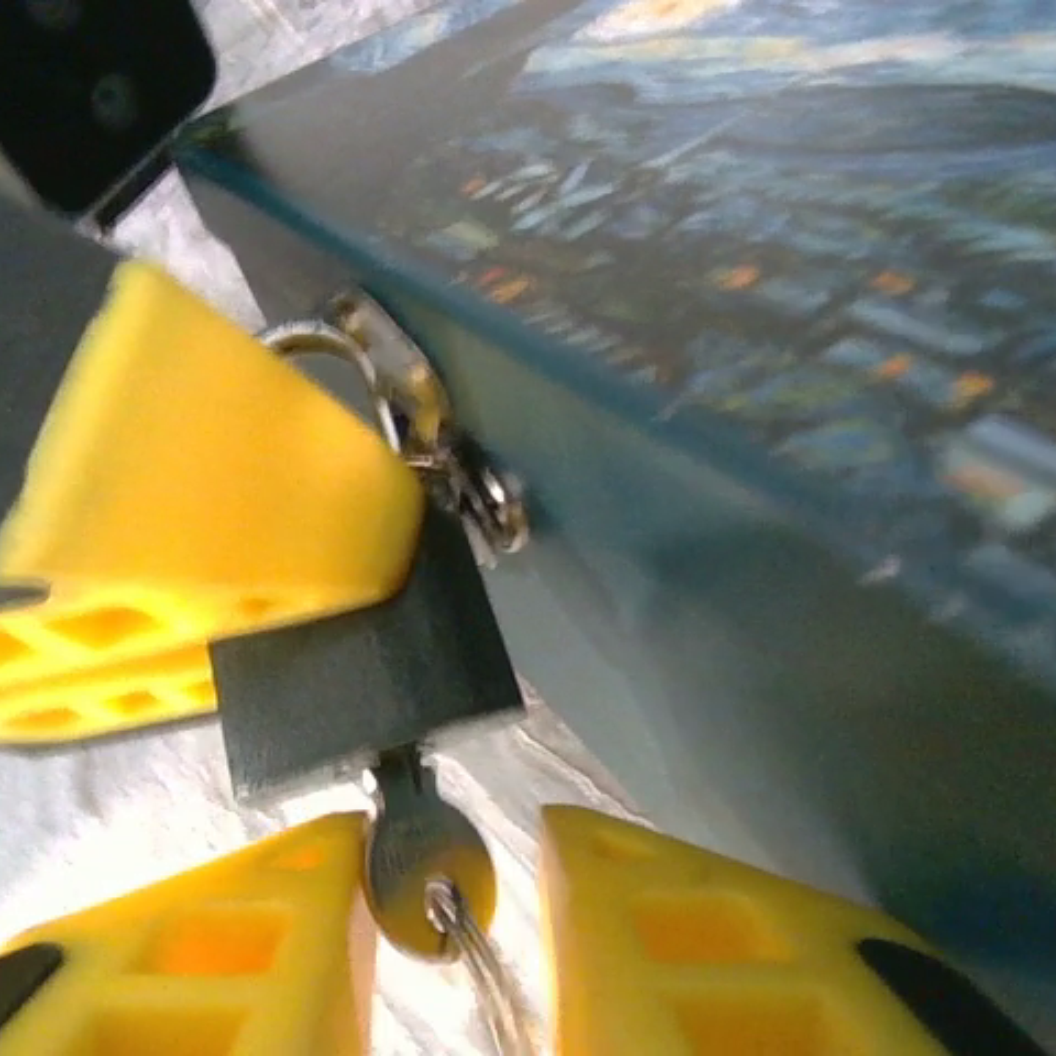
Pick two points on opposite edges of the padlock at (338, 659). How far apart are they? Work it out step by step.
Actual size ≈ 3.0 cm
Opposite edges: (218, 704), (489, 604)
Size in the image = √((489 - 218)² + (704 - 604)²) = 289 px
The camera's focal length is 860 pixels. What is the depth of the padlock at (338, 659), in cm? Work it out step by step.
Distance from the camera = focal length · actual size / size in the image = 860 · 3.0 / 289 = 8.9 cm
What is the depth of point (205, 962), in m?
0.07
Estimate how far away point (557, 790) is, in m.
0.18
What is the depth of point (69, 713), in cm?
11.3
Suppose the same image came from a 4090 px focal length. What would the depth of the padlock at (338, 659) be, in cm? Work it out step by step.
Distance from the camera = focal length · actual size / size in the image = 4090 · 3.0 / 289 = 42.5 cm
